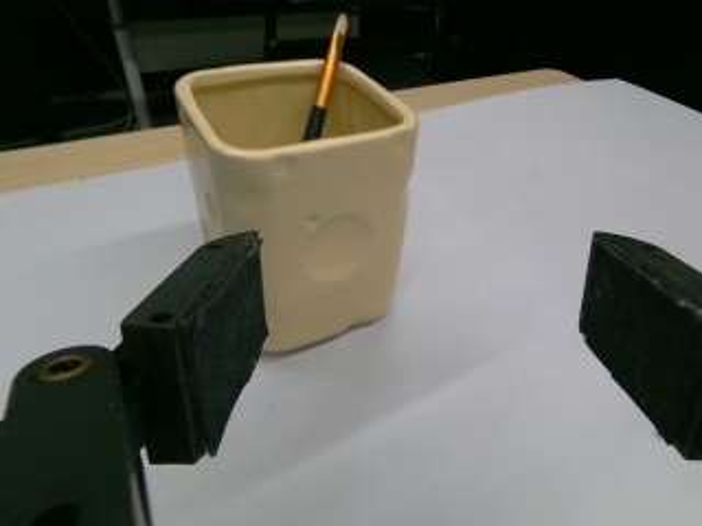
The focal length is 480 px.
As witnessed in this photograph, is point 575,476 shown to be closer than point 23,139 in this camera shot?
Yes

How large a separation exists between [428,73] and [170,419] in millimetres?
1230

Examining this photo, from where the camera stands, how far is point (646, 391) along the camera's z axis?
8.0cm

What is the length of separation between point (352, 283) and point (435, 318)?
62 millimetres

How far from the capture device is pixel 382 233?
0.21 m

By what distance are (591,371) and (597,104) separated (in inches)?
15.15

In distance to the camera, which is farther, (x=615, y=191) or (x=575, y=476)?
(x=615, y=191)

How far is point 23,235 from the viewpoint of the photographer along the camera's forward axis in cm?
29.8

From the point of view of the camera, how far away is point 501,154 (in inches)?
15.78

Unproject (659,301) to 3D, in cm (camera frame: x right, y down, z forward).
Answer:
(5.2, 0.7, 7.6)

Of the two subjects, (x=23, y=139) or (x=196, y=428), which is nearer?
(x=196, y=428)

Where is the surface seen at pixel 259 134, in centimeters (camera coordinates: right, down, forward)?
(-4.4, -6.2, 23.7)

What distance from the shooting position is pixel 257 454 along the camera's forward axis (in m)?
0.20

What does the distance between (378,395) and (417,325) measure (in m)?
0.05

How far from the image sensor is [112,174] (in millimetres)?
352

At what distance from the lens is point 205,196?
0.648ft

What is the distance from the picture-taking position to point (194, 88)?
0.681 ft
